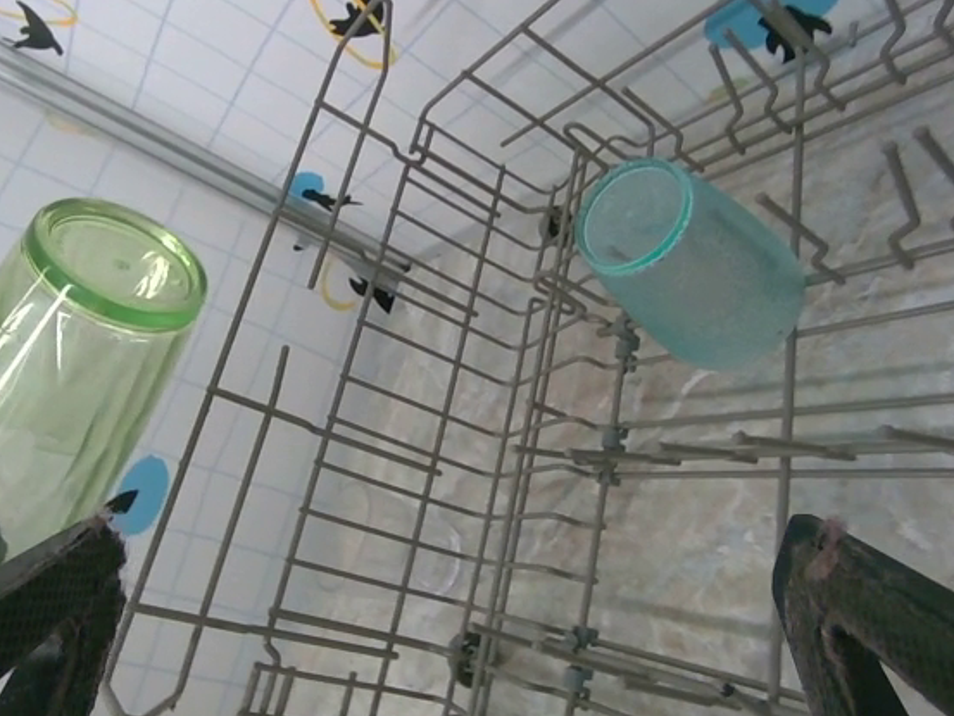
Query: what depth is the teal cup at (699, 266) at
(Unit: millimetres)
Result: 275
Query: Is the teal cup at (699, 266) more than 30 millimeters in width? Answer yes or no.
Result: yes
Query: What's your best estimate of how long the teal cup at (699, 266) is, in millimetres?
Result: 112
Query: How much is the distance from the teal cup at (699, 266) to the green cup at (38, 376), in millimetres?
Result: 246
